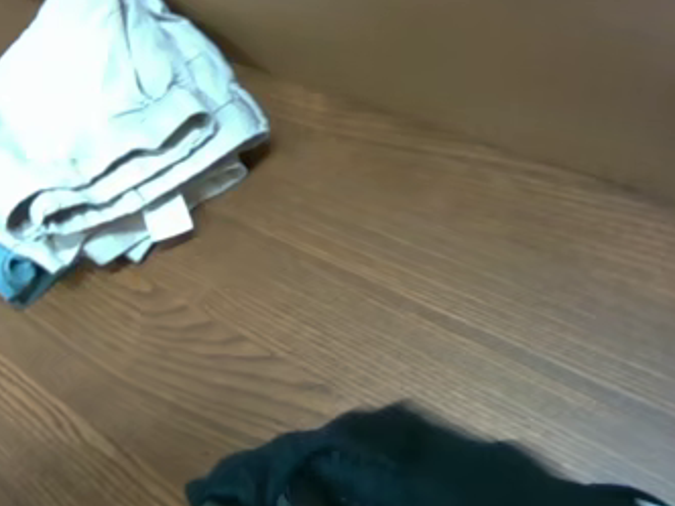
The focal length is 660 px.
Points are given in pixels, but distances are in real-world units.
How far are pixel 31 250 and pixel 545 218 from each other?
1.382ft

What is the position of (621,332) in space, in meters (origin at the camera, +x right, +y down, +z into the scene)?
(0.194, 0.055, 0.478)

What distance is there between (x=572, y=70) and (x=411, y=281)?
0.187 m

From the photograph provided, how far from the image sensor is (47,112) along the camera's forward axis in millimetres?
601

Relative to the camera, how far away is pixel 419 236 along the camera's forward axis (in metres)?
0.547

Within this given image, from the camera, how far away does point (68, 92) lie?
1.972 feet

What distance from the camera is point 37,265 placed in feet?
1.808

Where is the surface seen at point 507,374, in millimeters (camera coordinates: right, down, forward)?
(117, 85, 474)

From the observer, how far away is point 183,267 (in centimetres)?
56.9

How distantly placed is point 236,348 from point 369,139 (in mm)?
230

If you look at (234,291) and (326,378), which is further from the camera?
(234,291)

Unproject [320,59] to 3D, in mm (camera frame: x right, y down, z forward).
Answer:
(-17, -176, 605)

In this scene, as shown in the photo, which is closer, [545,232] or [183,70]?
[545,232]

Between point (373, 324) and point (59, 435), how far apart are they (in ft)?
0.859

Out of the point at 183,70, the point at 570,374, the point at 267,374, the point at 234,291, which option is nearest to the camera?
the point at 570,374

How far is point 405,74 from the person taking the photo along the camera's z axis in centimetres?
55.9

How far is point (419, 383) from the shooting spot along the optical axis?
0.480m

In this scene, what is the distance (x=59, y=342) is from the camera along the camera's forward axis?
54.6 cm

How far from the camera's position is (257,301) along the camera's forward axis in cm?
53.8

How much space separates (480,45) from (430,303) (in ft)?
0.628

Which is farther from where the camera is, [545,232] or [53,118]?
[53,118]

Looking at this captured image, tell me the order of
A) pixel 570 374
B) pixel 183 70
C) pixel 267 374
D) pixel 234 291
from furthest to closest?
pixel 183 70, pixel 234 291, pixel 267 374, pixel 570 374

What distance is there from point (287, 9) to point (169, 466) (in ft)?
1.265
